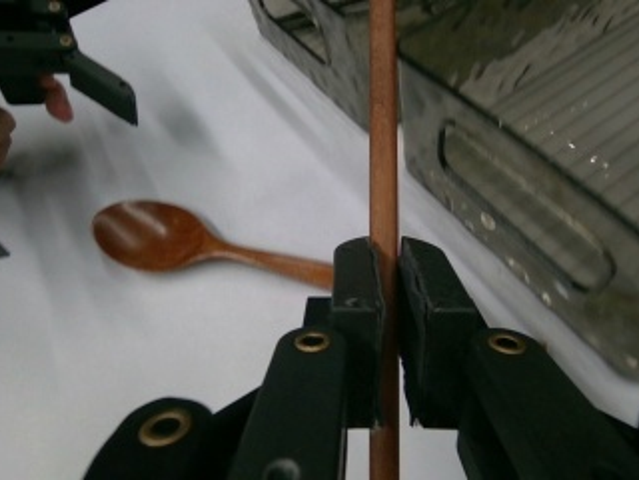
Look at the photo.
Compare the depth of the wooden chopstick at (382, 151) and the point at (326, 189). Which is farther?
As for the wooden chopstick at (382, 151) and the point at (326, 189), the farther away is the point at (326, 189).
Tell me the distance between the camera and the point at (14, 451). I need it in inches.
The estimated depth of the point at (14, 451) from the camera is 8.2 in.
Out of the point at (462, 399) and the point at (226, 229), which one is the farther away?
Of the point at (462, 399) and the point at (226, 229), the more remote from the camera is the point at (226, 229).
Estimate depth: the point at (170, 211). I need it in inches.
The camera depth at the point at (170, 211) is 9.5 in.
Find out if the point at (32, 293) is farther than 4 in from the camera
Yes
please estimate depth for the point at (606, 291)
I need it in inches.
The distance between the lens and the point at (606, 291) is 5.5 in.
